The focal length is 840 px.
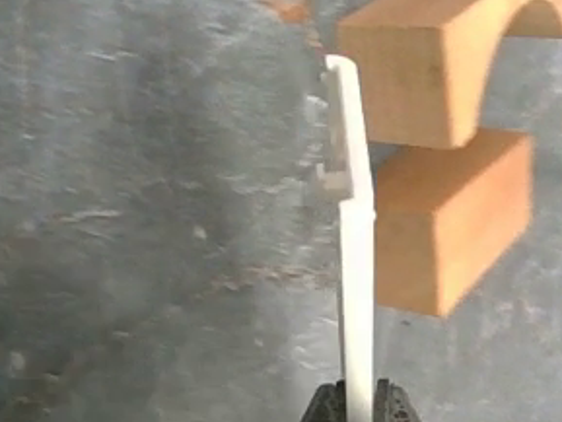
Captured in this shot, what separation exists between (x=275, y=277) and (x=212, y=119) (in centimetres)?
3.6

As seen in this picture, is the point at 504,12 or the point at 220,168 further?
the point at 504,12

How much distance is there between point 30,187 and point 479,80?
9.3cm

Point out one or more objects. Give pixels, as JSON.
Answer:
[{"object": "thin white plate", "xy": [354, 205]}]

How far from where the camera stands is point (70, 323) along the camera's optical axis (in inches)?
4.96

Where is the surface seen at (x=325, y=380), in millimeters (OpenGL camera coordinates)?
(10, -38, -184)

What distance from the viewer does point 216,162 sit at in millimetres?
147

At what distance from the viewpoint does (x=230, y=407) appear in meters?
0.159

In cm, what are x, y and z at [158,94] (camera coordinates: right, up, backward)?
(-1.8, 1.8, -13.5)

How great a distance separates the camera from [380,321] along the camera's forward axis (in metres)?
0.202

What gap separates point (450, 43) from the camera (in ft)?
0.520

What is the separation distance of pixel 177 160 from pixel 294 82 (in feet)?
0.111

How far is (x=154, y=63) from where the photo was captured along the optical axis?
133 millimetres

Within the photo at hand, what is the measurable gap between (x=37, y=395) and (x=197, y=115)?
51 millimetres

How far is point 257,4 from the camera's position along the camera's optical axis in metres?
0.152

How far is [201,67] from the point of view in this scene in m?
0.142

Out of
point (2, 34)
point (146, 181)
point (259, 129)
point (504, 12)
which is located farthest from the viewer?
point (504, 12)

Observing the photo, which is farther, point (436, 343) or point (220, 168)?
point (436, 343)
